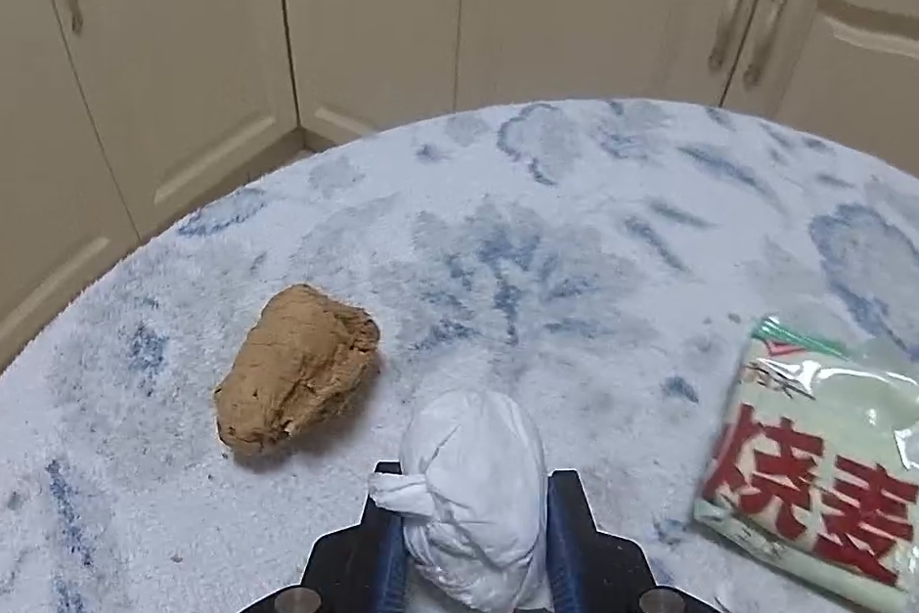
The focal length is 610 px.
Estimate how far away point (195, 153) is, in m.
1.016
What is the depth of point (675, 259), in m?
0.190
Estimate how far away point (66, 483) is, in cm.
13.1
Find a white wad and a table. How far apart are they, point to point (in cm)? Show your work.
White wad: at (477, 511), depth: about 10.5 cm
Table: at (81, 531), depth: about 12.4 cm
Gap in the image plane: about 10.1 cm
Depth gap = 12.4 - 10.5 = 1.9 cm
Straight-line distance = sqrt(gap in the image plane^2 + depth gap^2) = sqrt(10.1^2 + 1.9^2) = 10.3 cm
